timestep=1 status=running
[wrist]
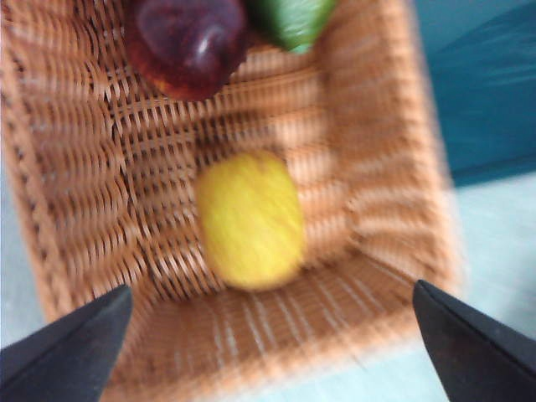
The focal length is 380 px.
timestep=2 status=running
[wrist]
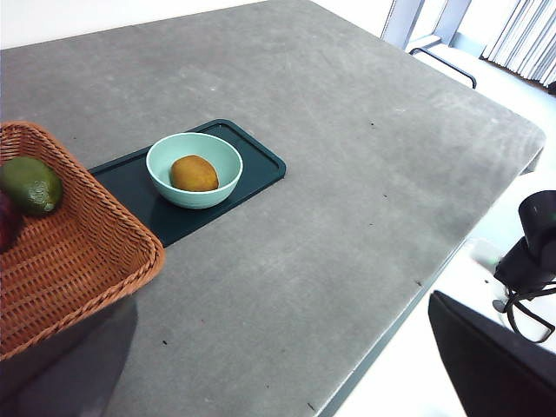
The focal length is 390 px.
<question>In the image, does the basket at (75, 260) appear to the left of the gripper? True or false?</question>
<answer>True.</answer>
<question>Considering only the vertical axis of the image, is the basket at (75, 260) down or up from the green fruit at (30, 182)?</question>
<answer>Down.</answer>
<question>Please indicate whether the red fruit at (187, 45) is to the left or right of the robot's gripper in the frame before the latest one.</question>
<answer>Left.</answer>
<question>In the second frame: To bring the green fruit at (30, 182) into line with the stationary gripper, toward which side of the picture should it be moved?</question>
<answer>Right.</answer>
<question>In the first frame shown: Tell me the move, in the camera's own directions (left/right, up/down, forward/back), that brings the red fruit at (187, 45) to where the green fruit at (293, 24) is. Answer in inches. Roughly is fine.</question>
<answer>Right by 2 inches; up by 1 inch; forward by 1 inch.</answer>
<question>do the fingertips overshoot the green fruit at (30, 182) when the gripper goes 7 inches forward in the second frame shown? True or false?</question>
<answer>False.</answer>
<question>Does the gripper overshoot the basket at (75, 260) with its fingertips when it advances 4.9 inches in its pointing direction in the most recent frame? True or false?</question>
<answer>False.</answer>
